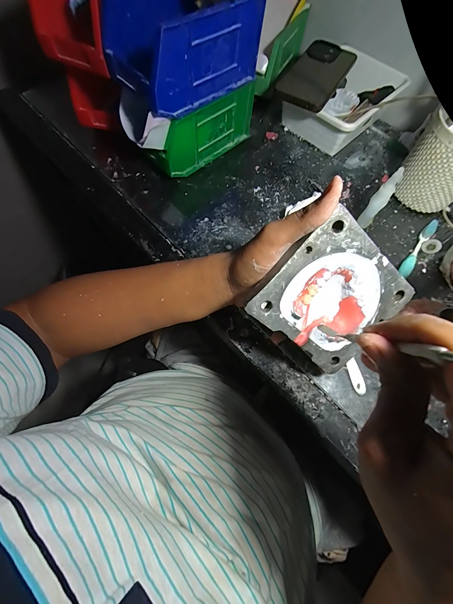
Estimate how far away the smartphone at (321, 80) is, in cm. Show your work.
Edge pixels: (338, 45), (293, 104)
Real size across the line of sight ≈ 11.7 cm
Apparent size = √((338 − 293)² + (104 − 45)²) = 74 px
Focal length ≈ 270 px
Depth = focal length × real size ÷ apparent size = 270 × 11.7 ÷ 74 = 42.7 cm
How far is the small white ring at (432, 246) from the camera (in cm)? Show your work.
Edge pixels: (421, 246), (442, 246)
Real size across the line of sight ≈ 2.9 cm
Apparent size = 442 − 421 = 21 px
Depth = focal length × real size ÷ apparent size = 270 × 2.9 ÷ 21 = 37.3 cm
